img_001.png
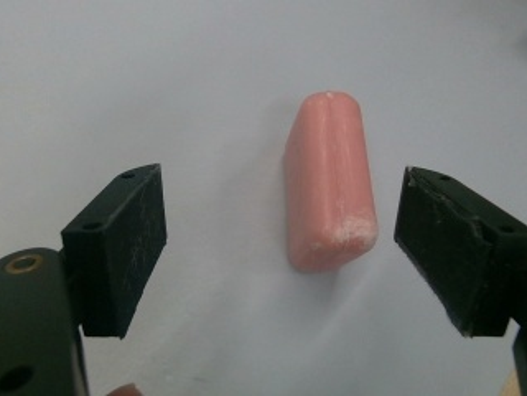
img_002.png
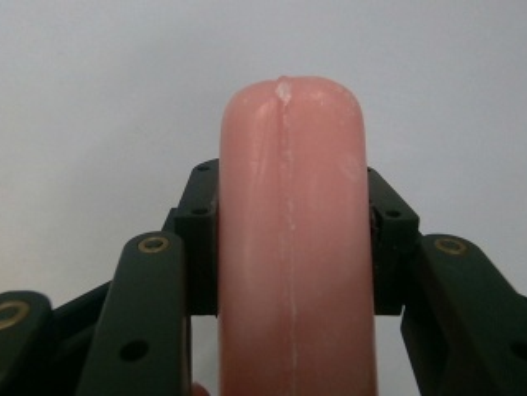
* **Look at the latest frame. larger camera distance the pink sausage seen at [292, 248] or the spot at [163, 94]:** The spot at [163, 94].
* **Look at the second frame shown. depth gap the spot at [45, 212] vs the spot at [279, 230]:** 11cm.
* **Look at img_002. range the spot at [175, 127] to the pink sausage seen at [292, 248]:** 14cm.
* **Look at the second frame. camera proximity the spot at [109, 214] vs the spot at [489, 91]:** The spot at [109, 214].
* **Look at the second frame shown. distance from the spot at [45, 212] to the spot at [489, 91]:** 24cm.
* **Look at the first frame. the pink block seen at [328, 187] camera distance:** 15cm.
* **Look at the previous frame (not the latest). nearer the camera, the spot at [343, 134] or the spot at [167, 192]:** The spot at [343, 134].
